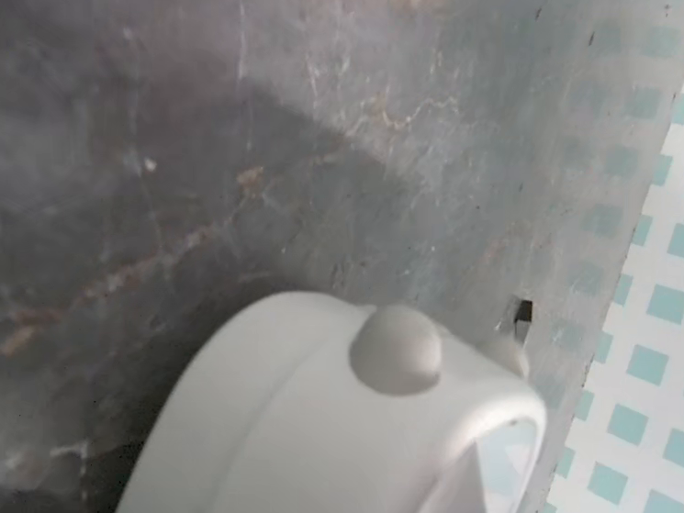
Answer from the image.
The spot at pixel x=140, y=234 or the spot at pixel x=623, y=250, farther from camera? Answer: The spot at pixel x=623, y=250.
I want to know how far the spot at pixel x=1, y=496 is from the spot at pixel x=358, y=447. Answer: 5.0 centimeters.
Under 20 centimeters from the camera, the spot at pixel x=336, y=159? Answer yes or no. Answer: Yes.
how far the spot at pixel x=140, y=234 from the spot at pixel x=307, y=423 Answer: 3.6 centimeters.
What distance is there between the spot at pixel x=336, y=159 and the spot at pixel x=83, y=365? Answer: 6.7 centimeters.
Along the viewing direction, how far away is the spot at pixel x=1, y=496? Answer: 8.0 centimeters.
